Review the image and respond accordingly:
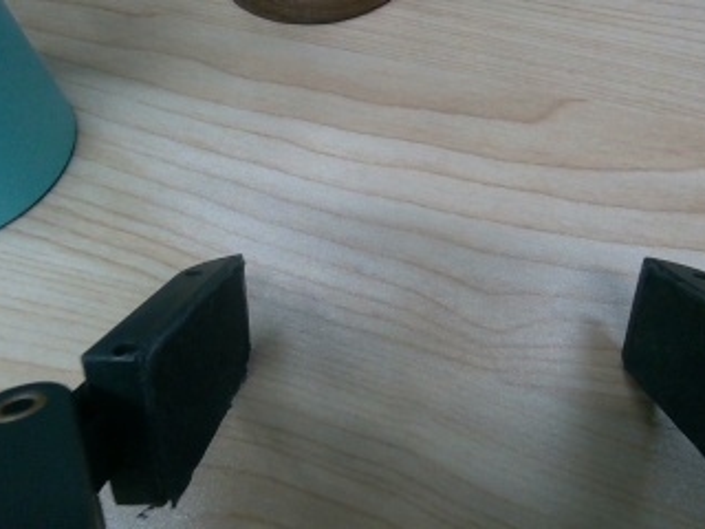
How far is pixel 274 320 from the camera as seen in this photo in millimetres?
107

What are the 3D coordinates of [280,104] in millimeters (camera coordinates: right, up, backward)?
(-20, 45, -137)

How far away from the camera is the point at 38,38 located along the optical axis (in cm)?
15.7

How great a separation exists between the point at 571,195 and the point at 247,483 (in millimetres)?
98

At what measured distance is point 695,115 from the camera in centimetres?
12.5

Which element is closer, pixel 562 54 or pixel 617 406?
pixel 617 406

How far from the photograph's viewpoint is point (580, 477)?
88 mm

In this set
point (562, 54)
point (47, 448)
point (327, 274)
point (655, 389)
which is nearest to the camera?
point (47, 448)

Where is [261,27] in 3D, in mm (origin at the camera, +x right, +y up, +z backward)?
(-29, 75, -153)

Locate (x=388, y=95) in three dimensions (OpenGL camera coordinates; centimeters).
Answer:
(1.0, 4.8, -13.6)

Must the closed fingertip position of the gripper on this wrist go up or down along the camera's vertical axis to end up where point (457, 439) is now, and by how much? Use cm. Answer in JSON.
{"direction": "down", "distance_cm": 2.8}

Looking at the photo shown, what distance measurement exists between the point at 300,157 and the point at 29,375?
0.078m

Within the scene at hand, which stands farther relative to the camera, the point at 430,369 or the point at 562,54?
the point at 562,54

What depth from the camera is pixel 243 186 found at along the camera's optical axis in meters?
0.125

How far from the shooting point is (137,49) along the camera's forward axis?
0.152 meters

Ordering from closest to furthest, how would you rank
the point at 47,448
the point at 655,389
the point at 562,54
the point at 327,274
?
the point at 47,448, the point at 655,389, the point at 327,274, the point at 562,54

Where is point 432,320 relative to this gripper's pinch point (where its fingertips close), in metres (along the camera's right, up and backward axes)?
(0.000, -0.006, 0.007)

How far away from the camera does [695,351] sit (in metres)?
0.069

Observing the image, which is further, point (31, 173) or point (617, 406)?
point (31, 173)

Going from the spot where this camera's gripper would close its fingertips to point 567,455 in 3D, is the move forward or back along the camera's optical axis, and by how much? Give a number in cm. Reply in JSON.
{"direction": "back", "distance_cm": 2.2}

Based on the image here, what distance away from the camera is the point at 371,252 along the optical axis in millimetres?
113

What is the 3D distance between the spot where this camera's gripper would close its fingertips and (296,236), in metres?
0.034

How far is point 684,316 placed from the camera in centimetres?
7.1

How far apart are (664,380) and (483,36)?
11.4cm

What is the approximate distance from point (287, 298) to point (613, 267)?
7.5 centimetres

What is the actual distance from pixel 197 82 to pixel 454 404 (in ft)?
0.378

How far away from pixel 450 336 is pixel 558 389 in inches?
0.96
